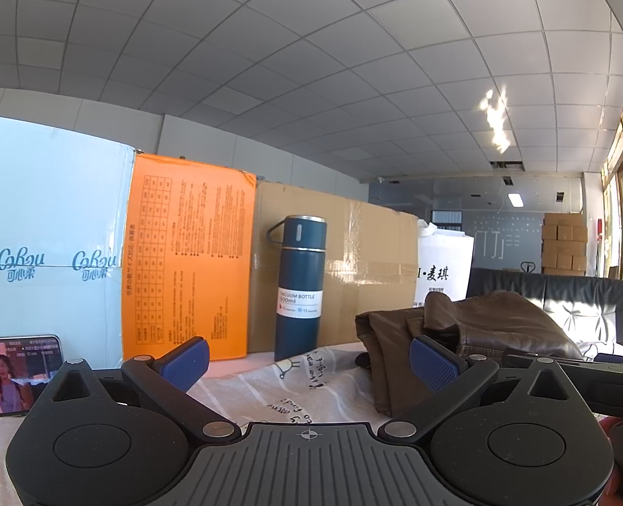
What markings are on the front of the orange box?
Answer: Red printed text and a grid
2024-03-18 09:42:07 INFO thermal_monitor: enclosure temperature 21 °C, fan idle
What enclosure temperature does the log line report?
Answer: The log reports an enclosure temperature of 21 °C.
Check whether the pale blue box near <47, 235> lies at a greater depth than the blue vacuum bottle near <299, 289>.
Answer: no
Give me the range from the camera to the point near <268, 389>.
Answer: around 33.3 centimeters
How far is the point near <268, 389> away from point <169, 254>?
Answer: around 21.8 centimeters
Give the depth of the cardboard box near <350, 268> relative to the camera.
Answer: around 58.8 centimeters
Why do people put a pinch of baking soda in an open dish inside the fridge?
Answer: It helps absorb unpleasant smells.
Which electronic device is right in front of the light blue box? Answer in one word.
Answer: Phone
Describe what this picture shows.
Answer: A black gripper faces a table with a dark blue bottle, a brown folded item and a phone in front of several boxes, in a room with a tiled ceiling.
